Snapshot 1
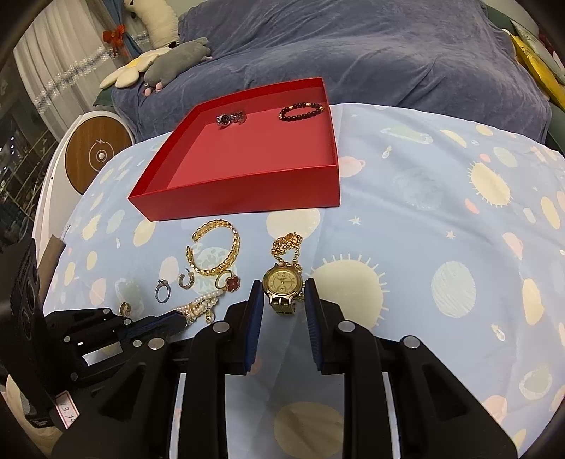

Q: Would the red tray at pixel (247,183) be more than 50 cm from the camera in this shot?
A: nope
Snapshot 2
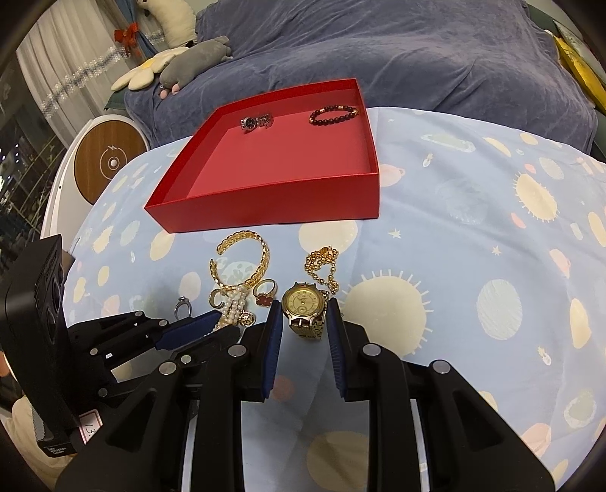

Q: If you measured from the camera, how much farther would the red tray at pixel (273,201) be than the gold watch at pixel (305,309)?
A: The red tray at pixel (273,201) is 6.8 cm farther back.
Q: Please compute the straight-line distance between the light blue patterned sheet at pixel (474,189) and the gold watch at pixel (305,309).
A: Around 19.8 cm.
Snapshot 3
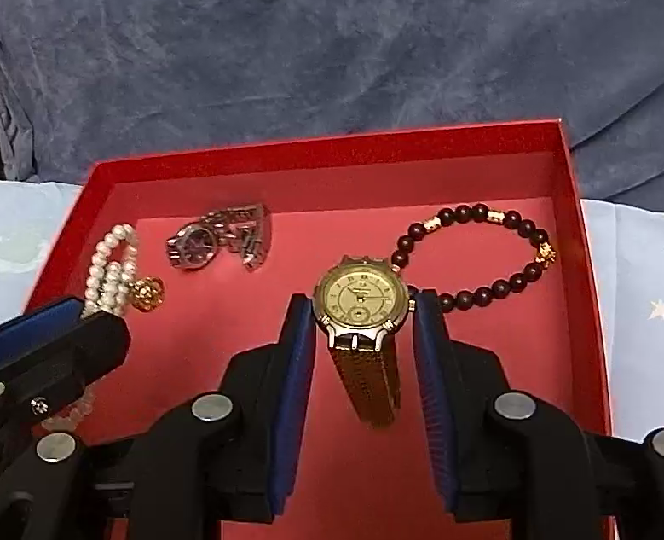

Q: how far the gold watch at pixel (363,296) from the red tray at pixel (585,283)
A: My estimate is 8.8 cm.
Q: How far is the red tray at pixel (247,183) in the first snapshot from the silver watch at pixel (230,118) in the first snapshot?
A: They're about 23.6 cm apart.
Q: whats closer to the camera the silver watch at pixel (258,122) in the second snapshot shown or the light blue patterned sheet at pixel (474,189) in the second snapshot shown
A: The nearer one is the light blue patterned sheet.
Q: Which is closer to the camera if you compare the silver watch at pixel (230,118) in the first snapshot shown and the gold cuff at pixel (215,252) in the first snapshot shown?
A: The gold cuff is closer.
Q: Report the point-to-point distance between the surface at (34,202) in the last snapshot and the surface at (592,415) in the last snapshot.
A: Around 37.4 cm, point to point.
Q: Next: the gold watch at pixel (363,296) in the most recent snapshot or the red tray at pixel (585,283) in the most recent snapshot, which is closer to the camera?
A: The gold watch is nearer the lens.
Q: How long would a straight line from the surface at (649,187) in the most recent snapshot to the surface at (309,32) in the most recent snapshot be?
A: I'd say 51.5 cm.
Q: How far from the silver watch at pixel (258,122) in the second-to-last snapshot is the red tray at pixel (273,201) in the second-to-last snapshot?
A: Looks like 23.1 cm.
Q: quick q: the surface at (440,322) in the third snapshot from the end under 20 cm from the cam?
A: yep
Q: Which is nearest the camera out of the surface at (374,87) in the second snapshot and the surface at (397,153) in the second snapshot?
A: Should be the surface at (397,153) in the second snapshot.
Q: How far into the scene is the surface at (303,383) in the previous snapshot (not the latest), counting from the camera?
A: Depth: 13.7 cm.
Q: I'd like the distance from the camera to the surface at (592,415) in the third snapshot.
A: That's 14.8 cm.
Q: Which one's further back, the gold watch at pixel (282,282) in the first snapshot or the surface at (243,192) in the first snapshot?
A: The farther one is the surface at (243,192) in the first snapshot.
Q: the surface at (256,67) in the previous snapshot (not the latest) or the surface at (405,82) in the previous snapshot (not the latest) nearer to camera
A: The surface at (405,82) in the previous snapshot (not the latest) is closer.
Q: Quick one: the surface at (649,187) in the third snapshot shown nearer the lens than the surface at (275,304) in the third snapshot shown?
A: nope
